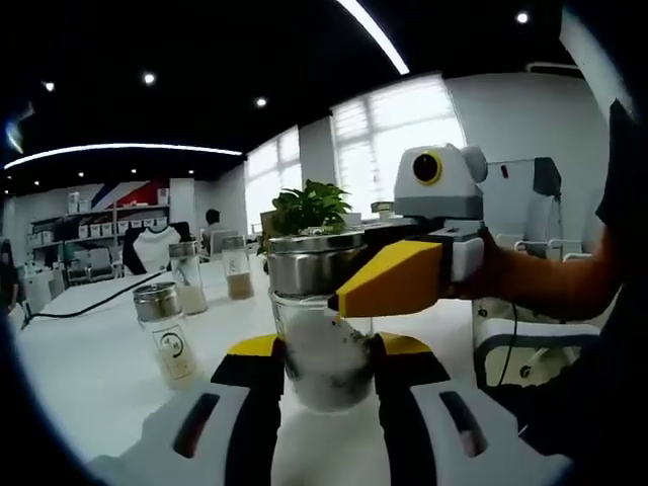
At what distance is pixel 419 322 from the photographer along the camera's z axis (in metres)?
0.282

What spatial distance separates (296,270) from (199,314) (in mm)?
264

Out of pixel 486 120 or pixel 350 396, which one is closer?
pixel 350 396

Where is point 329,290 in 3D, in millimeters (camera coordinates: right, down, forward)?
(-1, 19, 87)

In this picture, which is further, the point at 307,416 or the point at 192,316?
the point at 192,316

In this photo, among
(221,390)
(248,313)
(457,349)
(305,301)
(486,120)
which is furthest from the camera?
(486,120)

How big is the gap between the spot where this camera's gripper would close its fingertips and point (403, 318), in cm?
21.8

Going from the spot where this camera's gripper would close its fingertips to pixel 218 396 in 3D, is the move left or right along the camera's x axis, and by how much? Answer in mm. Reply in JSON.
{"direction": "left", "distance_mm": 37}

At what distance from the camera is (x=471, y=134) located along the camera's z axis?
1.755 metres

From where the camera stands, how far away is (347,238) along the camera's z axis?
0.284ft

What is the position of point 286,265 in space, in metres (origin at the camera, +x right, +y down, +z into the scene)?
(-0.019, 0.009, 0.088)

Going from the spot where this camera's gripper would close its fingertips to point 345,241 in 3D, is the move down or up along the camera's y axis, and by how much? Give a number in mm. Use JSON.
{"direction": "up", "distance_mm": 51}

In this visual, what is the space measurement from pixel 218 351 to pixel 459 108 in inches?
111.36

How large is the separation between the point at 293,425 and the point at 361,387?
59 mm

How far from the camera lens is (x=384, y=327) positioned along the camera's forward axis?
10.58 inches

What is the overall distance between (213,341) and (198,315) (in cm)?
8.5

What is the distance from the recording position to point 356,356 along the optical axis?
0.292ft

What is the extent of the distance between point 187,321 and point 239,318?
0.076 meters

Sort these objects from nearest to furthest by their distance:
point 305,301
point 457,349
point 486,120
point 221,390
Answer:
1. point 221,390
2. point 305,301
3. point 457,349
4. point 486,120

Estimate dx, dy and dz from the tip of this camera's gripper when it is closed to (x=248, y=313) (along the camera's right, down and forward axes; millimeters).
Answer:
(-121, 54, 168)

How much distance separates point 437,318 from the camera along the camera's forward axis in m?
0.291

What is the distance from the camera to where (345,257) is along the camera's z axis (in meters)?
0.087

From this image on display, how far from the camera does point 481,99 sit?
5.126 ft

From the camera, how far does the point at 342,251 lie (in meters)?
0.086

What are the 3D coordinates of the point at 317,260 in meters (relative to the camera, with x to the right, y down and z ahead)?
(-0.005, 0.007, 0.085)

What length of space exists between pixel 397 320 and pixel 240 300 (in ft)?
0.874

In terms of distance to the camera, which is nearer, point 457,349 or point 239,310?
point 457,349
